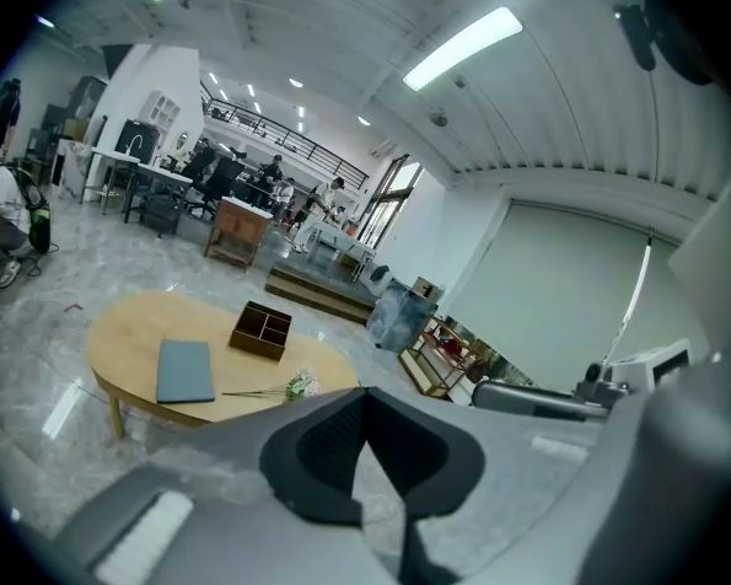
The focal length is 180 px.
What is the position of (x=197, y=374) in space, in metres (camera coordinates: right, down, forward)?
(-0.459, 0.224, 0.373)

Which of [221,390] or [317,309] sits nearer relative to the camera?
[221,390]

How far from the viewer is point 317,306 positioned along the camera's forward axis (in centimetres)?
222.4

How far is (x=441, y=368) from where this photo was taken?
189.9 centimetres

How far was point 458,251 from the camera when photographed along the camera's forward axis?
2264 mm

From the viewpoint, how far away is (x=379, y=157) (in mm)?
4729

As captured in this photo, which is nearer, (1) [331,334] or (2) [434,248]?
(1) [331,334]

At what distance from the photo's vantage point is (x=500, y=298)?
1795mm

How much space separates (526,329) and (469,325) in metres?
0.630

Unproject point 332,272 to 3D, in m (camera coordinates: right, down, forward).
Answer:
(-0.605, -0.372, 3.336)

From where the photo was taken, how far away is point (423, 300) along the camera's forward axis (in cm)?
204.8

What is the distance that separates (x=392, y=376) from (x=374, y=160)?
18.285 feet

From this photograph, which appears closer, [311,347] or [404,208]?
[311,347]

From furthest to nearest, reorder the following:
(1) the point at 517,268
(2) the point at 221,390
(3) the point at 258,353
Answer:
(1) the point at 517,268
(3) the point at 258,353
(2) the point at 221,390

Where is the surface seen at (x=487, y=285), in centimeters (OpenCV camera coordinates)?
(142.6, -8.1, 196.7)

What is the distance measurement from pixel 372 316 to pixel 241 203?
7.160ft

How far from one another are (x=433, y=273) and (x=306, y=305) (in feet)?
5.725

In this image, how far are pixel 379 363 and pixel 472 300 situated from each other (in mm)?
1332

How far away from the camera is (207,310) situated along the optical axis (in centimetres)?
61.2

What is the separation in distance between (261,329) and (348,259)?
362.8 cm

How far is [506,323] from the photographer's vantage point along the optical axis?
1.657 m

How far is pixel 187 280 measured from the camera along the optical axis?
126.9cm

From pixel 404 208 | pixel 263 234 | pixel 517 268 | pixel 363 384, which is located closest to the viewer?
pixel 363 384
